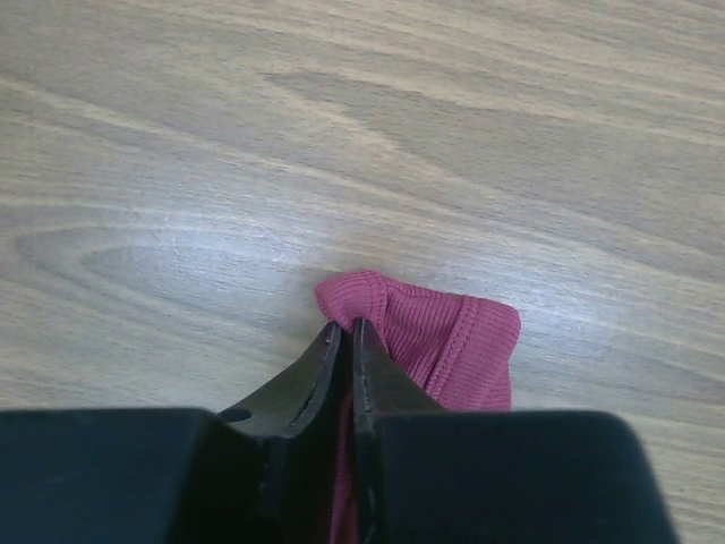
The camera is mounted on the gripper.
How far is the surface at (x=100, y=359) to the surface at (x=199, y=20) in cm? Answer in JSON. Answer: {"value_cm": 12.1}
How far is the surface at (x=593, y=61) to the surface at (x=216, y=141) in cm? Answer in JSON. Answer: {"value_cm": 13.9}
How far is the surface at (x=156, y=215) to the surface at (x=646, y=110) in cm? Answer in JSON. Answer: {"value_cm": 18.1}
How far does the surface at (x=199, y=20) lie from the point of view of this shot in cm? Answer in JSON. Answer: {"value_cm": 15.4}
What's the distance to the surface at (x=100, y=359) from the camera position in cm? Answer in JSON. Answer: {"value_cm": 15.0}
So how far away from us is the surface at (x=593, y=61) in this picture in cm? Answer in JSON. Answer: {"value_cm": 16.3}
